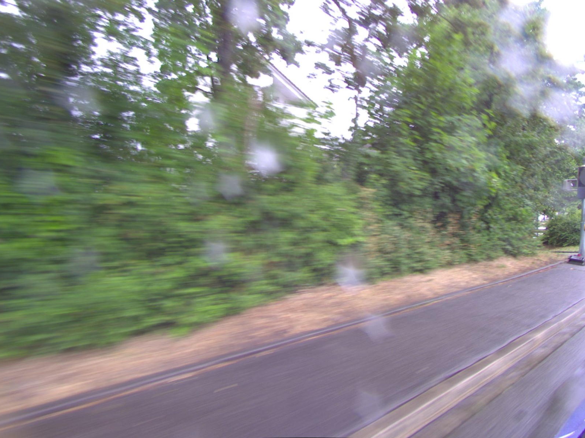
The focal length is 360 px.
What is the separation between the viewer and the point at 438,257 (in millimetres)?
7204

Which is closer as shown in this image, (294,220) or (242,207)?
(294,220)

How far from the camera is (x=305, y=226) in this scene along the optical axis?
5262 mm

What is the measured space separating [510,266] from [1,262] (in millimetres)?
9383

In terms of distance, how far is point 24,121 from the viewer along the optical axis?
330 cm

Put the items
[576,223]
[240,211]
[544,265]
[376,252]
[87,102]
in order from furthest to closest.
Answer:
[576,223] > [544,265] > [376,252] > [240,211] > [87,102]

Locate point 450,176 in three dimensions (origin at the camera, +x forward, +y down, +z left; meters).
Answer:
(7.47, -0.87, -3.34)

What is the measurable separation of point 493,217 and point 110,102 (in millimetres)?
8424

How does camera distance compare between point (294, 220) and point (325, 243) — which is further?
point (325, 243)

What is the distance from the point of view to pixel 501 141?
34.0ft

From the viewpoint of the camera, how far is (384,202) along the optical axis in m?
6.85

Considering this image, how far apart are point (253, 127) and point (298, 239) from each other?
1819mm

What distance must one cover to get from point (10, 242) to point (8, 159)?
691mm

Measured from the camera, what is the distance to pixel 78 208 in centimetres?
364

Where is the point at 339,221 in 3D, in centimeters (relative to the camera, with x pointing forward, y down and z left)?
(557, 4, -73)

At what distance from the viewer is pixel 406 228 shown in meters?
6.78

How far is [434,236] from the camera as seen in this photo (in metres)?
7.23

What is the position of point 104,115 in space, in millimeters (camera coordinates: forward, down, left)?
(3904, -1046, 1968)

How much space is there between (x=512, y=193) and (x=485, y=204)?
114 cm

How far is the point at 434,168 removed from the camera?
8.32m

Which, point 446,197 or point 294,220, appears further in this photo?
point 446,197

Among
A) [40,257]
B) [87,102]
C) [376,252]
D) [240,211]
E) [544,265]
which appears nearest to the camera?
[40,257]

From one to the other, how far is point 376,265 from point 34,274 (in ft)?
14.8
